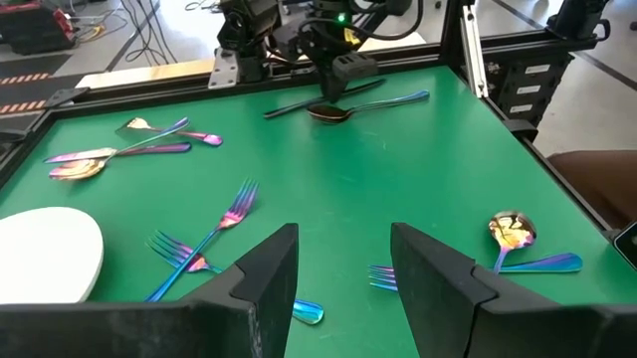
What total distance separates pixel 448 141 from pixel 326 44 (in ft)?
0.709

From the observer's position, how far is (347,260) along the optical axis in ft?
1.091

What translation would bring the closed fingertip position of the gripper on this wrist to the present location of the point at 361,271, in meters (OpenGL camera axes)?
(0.030, -0.071, -0.212)

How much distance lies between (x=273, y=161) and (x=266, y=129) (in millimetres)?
79

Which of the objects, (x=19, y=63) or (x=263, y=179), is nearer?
(x=263, y=179)

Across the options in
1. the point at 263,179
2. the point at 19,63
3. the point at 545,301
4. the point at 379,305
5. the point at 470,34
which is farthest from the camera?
the point at 19,63

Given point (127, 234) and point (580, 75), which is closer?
point (127, 234)

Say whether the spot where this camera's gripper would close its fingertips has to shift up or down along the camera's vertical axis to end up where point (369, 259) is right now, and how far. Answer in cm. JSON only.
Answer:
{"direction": "down", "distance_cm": 6.0}

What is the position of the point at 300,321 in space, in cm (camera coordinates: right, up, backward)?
(-1.9, -12.7, -29.2)

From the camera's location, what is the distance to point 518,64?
60.0cm

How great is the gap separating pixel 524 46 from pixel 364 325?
59.3 centimetres

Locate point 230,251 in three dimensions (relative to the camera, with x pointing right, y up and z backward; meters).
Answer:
(-0.100, -0.076, -0.354)

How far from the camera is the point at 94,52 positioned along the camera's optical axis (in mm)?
3306

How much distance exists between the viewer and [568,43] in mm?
589

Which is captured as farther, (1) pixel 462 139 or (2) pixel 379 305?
(1) pixel 462 139

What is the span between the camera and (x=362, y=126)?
487 millimetres

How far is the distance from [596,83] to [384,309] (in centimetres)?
245.7

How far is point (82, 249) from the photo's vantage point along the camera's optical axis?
0.352 m

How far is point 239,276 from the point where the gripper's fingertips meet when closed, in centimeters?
5.1

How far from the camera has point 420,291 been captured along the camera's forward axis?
83mm

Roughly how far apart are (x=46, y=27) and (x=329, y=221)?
175.64 inches

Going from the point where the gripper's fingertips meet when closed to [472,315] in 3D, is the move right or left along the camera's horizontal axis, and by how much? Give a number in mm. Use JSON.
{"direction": "right", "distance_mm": 19}

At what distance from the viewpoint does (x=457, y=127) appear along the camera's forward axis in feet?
1.526

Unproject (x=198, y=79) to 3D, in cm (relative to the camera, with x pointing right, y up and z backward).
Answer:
(-23.5, 19.8, -61.5)

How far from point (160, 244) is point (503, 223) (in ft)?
1.235

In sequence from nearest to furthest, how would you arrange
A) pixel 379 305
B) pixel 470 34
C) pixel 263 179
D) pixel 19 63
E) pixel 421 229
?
1. pixel 379 305
2. pixel 421 229
3. pixel 263 179
4. pixel 470 34
5. pixel 19 63

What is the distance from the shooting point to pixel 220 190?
421 mm
